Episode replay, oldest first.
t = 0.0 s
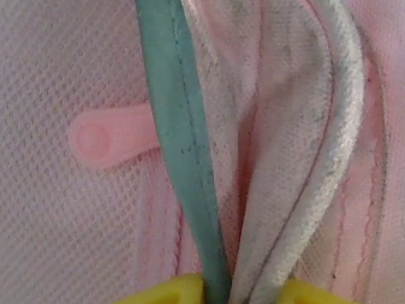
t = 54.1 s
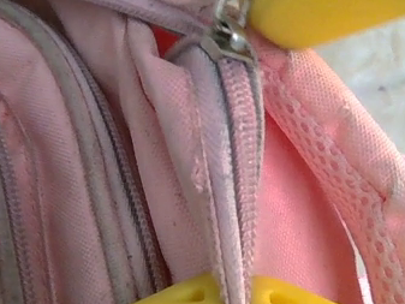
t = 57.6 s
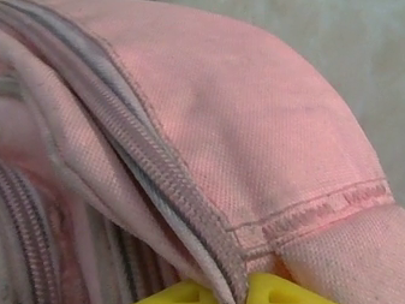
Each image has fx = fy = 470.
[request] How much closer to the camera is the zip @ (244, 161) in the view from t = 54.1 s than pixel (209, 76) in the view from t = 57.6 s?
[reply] 28 millimetres.
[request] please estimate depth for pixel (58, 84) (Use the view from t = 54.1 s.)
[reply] Around 111 millimetres.
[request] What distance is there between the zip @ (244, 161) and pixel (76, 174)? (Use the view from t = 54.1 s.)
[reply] Around 38 millimetres.
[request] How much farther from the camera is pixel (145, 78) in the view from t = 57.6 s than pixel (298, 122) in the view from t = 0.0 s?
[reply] 21 millimetres.
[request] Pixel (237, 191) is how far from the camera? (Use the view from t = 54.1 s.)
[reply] Around 82 millimetres.
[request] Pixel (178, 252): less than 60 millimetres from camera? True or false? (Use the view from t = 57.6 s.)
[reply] False.
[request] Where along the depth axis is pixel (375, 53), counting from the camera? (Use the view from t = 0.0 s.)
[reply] Around 96 millimetres.
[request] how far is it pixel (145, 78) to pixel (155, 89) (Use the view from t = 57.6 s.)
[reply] Around 4 millimetres.
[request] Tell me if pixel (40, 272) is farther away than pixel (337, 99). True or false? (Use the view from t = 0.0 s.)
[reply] True.
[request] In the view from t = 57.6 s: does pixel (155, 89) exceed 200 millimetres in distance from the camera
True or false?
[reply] False.
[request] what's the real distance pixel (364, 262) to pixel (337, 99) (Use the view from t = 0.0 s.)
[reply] Around 39 millimetres.
